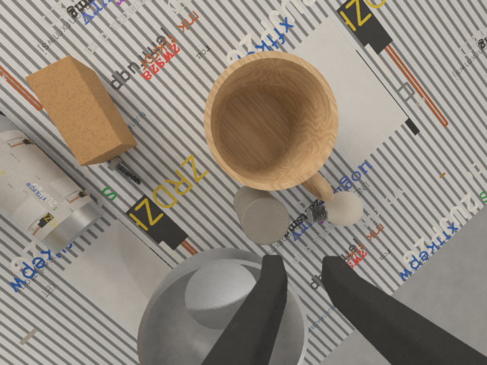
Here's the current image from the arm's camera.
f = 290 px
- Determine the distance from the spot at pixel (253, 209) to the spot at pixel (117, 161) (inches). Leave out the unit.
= 5.6
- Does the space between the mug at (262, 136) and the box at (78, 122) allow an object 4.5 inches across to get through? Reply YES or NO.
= NO
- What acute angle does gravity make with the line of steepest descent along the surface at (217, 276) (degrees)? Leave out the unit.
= 90
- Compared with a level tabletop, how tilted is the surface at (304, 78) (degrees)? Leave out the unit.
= 87
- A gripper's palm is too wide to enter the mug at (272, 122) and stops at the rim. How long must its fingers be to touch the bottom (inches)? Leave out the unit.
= 3.3
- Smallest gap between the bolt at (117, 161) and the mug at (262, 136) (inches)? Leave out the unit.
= 3.2
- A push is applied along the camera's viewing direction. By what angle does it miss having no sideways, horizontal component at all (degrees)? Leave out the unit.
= 10
